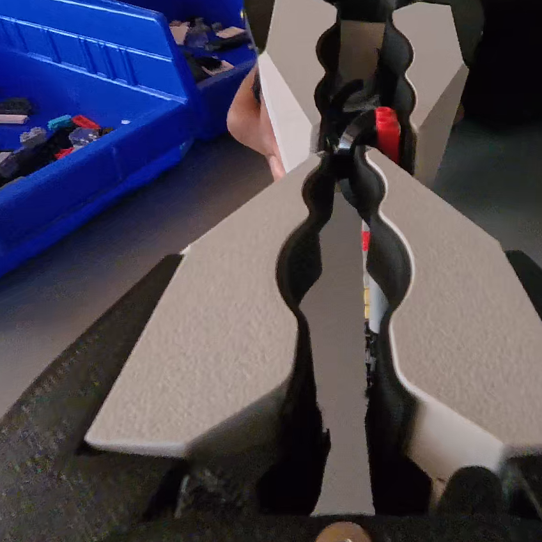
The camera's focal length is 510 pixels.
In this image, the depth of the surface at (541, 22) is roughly 316 mm.
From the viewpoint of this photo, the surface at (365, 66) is 218 mm away.
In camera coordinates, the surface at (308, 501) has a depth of 193 mm.
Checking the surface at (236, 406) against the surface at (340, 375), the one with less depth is the surface at (236, 406).
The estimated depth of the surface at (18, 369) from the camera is 263 mm.
